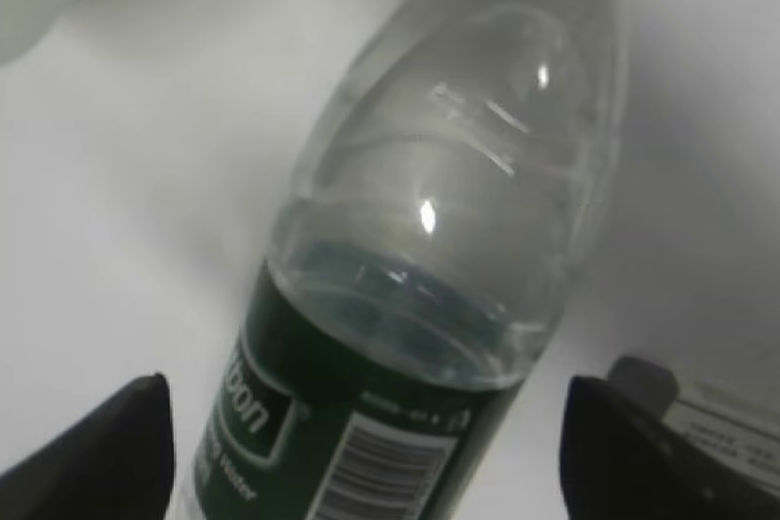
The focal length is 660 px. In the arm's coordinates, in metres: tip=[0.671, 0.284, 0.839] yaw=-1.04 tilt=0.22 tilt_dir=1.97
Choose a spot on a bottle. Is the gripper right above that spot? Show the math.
Bottle: pixel (500, 128)
Where the gripper would land: (361, 421)
Offset right in the picture: about 0.020 m
Offset up in the picture: about 0.045 m
Picture right, in the arm's axes = (cos(yaw), sin(yaw)) = (cos(-1.04), sin(-1.04)) = (0.506, -0.862)
Picture up, in the arm's axes = (-sin(yaw), cos(yaw)) = (0.862, 0.506)
Move = offset right * picture right + offset up * picture up = 0.020 * (0.506, -0.862) + 0.045 * (0.862, 0.506) = (0.049, 0.006) m
Target = tip + move = (0.671, 0.284) + (0.049, 0.006) = (0.720, 0.290) m
Length of the move = sqrt(0.049^2 + 0.006^2) = 0.049 m
Lined up (within 0.02 m)? 0.049 >= 0.02, so no
